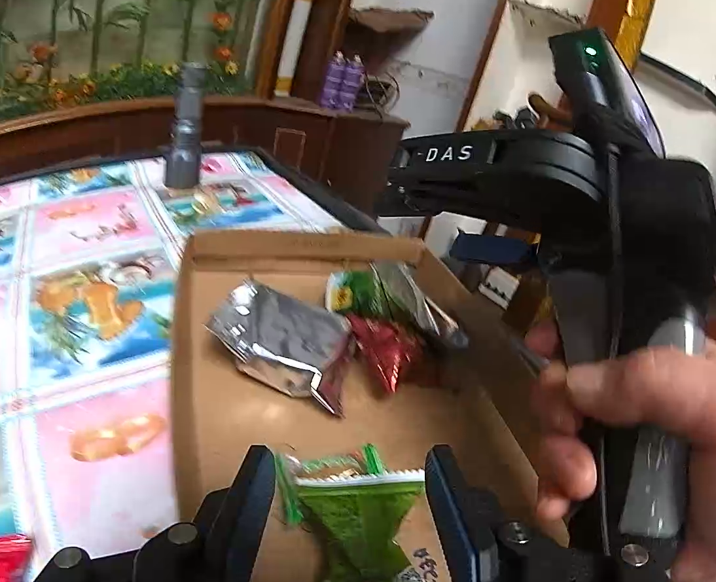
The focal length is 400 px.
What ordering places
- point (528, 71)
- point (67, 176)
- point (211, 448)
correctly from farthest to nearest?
point (528, 71) → point (67, 176) → point (211, 448)

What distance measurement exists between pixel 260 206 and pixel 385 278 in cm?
21.9

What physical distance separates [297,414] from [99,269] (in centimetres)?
20.8

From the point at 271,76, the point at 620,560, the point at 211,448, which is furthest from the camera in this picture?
the point at 271,76

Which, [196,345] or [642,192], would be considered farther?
[196,345]

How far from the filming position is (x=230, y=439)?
0.607ft

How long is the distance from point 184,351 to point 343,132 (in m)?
1.35

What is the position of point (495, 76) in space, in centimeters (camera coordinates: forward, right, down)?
(111.0, 43.3, -70.2)

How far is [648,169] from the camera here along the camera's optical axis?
9.5 cm

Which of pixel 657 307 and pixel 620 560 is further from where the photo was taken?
pixel 657 307

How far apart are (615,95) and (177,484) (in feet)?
0.71

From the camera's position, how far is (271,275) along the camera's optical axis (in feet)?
1.04

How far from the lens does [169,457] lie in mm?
169

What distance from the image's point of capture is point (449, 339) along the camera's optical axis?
244 millimetres

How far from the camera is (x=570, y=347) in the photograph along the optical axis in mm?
130

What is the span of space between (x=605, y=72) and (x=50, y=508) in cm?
29.9

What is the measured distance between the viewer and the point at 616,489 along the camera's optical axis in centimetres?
9.4

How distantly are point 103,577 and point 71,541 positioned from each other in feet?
0.35

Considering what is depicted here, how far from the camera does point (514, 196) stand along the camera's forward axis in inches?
5.37

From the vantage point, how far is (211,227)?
14.64 inches

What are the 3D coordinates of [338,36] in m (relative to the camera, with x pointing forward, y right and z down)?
(1.295, -0.066, -0.961)

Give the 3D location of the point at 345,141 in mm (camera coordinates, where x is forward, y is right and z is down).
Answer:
(1438, -45, -564)

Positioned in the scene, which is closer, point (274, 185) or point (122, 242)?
point (122, 242)
